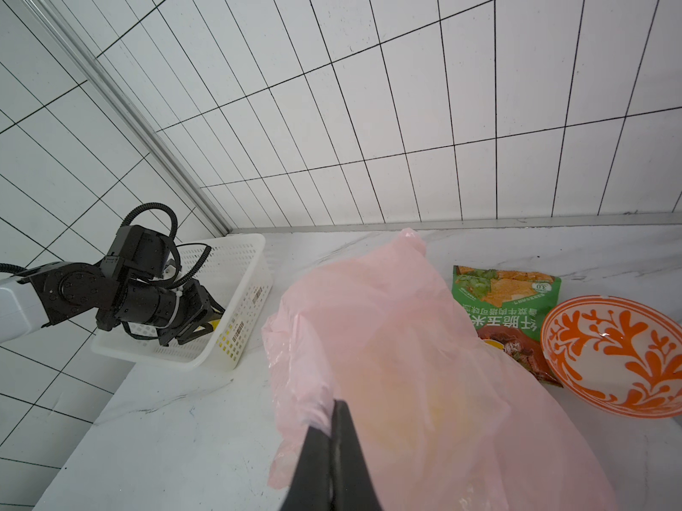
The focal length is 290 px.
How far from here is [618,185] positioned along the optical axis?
1.362 feet

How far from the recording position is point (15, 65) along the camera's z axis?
505mm

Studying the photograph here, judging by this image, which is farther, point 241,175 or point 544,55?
point 241,175

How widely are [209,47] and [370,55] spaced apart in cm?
28.7

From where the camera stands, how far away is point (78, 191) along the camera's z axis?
1.916 ft

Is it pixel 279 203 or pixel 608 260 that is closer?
pixel 608 260

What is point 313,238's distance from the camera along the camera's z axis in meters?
0.674

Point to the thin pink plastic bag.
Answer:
(398, 331)

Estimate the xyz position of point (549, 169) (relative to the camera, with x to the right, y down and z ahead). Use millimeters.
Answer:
(308, -119, 434)

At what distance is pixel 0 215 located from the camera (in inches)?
19.19

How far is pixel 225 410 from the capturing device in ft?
1.548

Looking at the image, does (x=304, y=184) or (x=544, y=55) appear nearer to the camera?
(x=544, y=55)

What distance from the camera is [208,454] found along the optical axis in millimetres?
435

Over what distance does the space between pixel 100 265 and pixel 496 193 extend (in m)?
0.612

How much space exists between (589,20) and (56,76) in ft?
2.881

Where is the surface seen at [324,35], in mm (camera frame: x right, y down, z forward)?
(-24, -298, 413)

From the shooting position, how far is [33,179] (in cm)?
52.3

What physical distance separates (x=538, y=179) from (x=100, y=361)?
92.1cm
